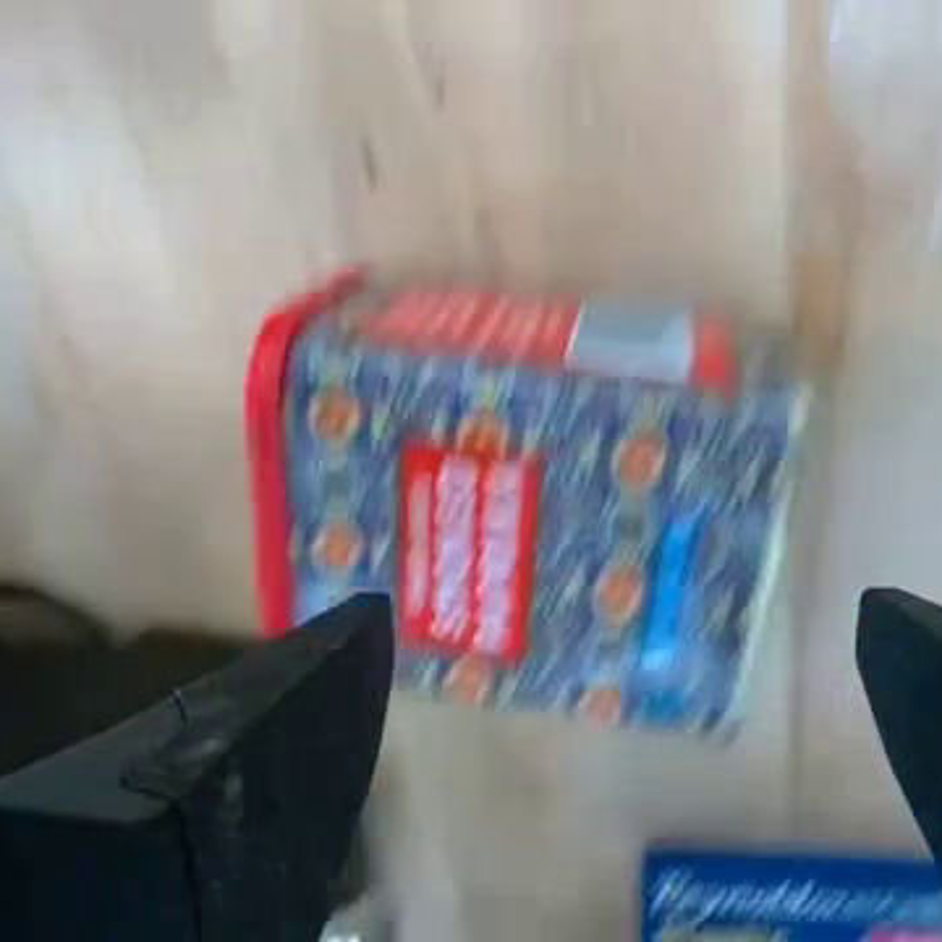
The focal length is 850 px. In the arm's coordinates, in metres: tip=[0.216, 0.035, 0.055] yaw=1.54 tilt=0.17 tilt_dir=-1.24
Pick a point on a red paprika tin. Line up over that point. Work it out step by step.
Red paprika tin: pixel (524, 506)
Going straight down, the gripper lands at: (631, 555)
Offset right in the image ≈ -0.016 m
Offset up in the image ≈ 0.008 m
Image right, in the arm's axes = (cos(yaw), sin(yaw)) = (cos(1.54), sin(1.54)) = (0.031, 1.000)
Image up, in the arm's axes = (-sin(yaw), cos(yaw)) = (-1.000, 0.031)
Move = offset right × image right + offset up × image up = -0.016 × (0.031, 1.000) + 0.008 × (-1.000, 0.031) = (-0.008, -0.016) m
New position = tip + move = (0.216, 0.035) + (-0.008, -0.016) = (0.208, 0.019) m
Distance to move = √((-0.008)² + (-0.016)²) = 0.018 m
Already lined up (within 0.02 m)? 0.018 < 0.02, so yes
